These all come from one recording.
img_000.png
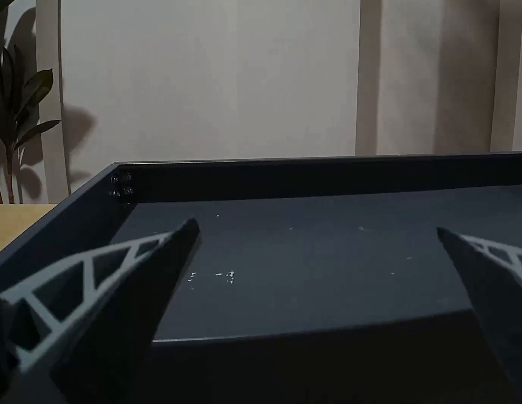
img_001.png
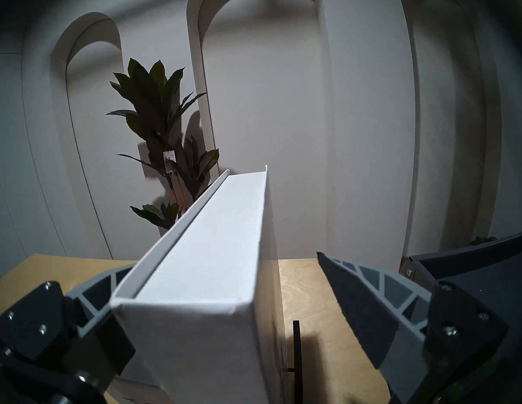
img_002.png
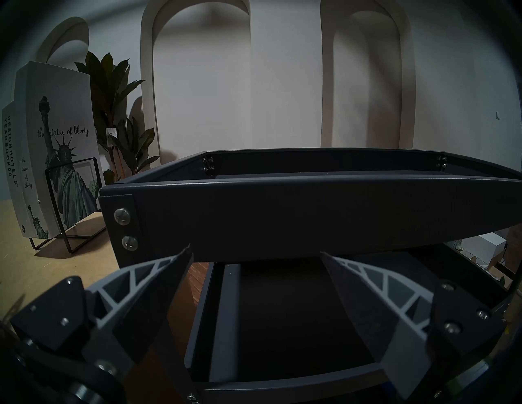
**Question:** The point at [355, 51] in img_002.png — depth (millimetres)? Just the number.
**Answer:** 1403

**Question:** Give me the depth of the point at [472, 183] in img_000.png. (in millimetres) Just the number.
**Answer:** 530

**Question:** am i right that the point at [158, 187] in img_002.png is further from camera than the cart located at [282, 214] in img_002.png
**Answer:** no

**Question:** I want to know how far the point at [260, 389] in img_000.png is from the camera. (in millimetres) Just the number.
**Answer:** 187

